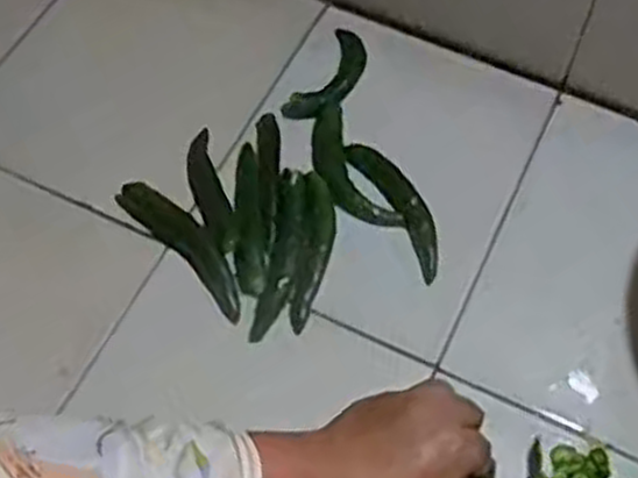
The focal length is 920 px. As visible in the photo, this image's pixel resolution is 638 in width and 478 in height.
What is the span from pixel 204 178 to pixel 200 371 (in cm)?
14.4

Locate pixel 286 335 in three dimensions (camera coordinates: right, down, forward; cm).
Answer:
(-2.1, 6.4, 61.3)

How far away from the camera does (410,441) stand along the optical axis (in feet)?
1.591

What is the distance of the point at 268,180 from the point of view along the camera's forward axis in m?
0.664

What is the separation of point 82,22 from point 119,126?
96mm

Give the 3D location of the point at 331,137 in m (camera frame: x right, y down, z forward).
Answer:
(0.009, -0.077, 0.693)

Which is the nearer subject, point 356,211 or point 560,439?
point 560,439

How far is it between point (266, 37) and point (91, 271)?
248mm

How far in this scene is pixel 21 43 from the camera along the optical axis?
29.74 inches

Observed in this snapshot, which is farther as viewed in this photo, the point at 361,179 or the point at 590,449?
the point at 361,179

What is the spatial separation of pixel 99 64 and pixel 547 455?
0.465 m

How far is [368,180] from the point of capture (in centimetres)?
66.4

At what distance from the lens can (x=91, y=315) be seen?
2.057 feet

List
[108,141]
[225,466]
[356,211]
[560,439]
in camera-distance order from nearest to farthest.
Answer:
[225,466] → [560,439] → [356,211] → [108,141]

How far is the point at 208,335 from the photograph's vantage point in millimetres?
621

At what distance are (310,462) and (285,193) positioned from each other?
0.770 feet

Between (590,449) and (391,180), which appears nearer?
(590,449)

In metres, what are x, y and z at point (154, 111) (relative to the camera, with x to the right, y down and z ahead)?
(-0.136, -0.105, 0.756)

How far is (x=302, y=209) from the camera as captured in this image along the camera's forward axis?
2.107ft

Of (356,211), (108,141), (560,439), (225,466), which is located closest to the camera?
(225,466)

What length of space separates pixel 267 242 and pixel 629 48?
379 millimetres

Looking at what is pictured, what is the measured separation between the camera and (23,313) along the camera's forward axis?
631 millimetres

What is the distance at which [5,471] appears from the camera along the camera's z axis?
1.239ft
